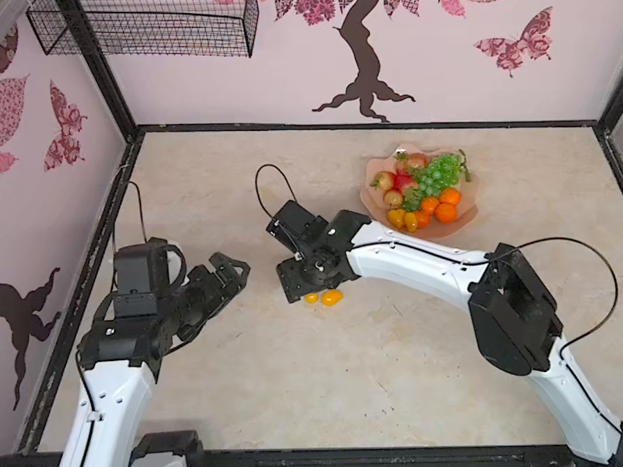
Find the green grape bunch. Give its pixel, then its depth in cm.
(442, 172), 104.4 cm
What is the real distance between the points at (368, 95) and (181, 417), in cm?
78.1
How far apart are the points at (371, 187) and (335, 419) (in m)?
0.447
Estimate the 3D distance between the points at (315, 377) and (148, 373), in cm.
39.6
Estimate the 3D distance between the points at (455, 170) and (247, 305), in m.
0.495
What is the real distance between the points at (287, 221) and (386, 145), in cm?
52.9
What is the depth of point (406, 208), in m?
1.053
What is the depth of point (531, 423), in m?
0.814
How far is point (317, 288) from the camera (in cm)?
82.5
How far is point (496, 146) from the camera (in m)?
1.189
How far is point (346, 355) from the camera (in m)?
0.885
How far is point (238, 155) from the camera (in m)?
1.186
